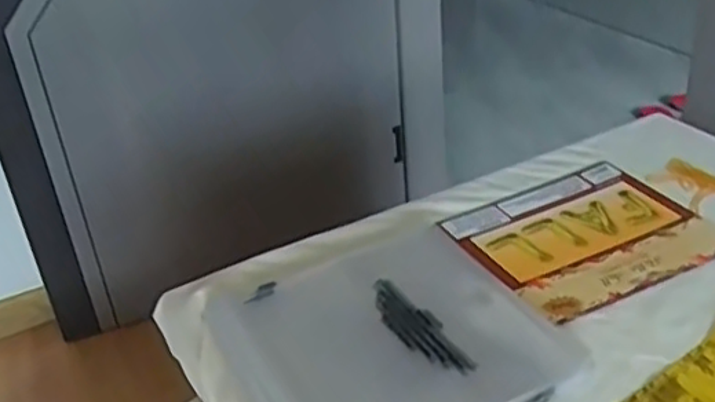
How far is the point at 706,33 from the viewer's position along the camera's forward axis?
1.019 m

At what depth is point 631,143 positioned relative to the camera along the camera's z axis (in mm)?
824

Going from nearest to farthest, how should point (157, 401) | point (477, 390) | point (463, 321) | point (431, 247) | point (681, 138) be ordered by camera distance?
point (477, 390) → point (463, 321) → point (431, 247) → point (681, 138) → point (157, 401)

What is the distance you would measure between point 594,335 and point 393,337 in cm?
14.6

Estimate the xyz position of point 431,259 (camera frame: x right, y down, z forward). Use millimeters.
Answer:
(61, 48, 659)

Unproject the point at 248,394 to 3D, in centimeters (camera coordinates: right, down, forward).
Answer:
(-7.6, 13.4, 55.1)

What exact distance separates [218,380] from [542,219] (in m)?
0.325

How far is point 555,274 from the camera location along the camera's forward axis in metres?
0.650

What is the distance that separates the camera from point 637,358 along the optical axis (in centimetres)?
56.4

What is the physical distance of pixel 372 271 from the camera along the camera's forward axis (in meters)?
0.645

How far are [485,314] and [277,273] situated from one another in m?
0.179

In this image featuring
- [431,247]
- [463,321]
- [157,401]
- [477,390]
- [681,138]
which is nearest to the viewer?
[477,390]

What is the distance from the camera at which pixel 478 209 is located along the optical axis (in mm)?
738

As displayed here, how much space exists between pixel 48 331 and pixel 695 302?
1634 mm

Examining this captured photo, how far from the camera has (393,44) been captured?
194.8 cm

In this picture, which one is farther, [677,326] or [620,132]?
[620,132]

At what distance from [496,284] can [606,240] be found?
124mm

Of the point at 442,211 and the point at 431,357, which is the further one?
the point at 442,211

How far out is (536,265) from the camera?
661mm

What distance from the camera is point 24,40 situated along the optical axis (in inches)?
63.34

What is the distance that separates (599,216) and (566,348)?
19.1 cm

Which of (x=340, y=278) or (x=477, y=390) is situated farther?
(x=340, y=278)

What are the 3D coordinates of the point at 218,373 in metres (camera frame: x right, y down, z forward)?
(-0.102, 0.126, 0.578)
